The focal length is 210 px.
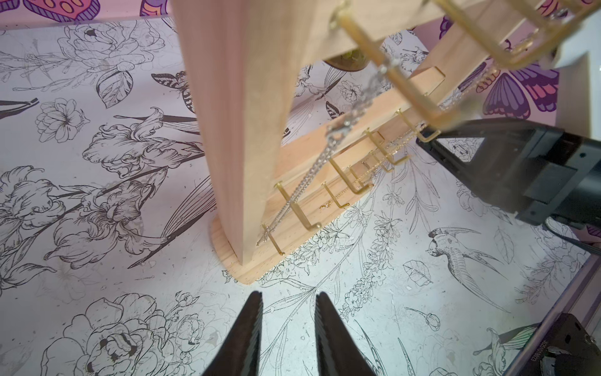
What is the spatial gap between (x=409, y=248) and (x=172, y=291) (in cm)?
32.9

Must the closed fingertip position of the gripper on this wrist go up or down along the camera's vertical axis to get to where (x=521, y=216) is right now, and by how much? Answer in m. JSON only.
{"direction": "up", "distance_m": 0.026}

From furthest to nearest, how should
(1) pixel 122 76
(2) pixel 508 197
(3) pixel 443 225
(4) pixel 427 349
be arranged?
(3) pixel 443 225 → (1) pixel 122 76 → (4) pixel 427 349 → (2) pixel 508 197

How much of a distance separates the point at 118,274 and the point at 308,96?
1.206 feet

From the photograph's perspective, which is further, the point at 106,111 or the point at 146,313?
the point at 106,111

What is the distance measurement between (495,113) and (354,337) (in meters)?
0.577

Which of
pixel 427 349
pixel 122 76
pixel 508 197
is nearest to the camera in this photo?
pixel 508 197

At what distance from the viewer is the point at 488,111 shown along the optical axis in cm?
50.8

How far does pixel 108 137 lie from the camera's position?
0.283 meters

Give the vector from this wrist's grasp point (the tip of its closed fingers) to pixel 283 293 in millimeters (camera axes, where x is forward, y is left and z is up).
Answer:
(167, 9, -77)

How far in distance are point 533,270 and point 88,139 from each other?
0.718m

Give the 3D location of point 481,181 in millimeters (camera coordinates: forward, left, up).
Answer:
(187, -170, 2)

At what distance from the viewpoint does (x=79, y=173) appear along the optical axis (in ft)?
0.850

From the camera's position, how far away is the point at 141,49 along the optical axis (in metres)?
0.344

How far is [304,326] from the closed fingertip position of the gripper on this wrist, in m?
0.195

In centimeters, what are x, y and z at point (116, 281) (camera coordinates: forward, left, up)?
(23.0, 19.0, -9.9)

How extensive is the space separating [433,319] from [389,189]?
0.182 m

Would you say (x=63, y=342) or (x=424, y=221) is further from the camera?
(x=424, y=221)

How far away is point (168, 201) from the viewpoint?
271mm

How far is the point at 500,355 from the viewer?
0.975 feet

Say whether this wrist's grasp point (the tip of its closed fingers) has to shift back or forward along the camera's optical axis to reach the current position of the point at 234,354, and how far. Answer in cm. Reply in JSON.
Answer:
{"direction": "back", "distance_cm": 3.3}

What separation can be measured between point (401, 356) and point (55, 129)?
52.0 cm

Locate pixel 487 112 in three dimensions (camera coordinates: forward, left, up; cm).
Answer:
(51.1, -47.9, 16.2)

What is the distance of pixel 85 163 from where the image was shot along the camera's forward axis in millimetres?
265

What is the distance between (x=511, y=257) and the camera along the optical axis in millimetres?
363

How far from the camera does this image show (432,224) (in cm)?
35.1

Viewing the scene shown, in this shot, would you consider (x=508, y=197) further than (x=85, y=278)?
No
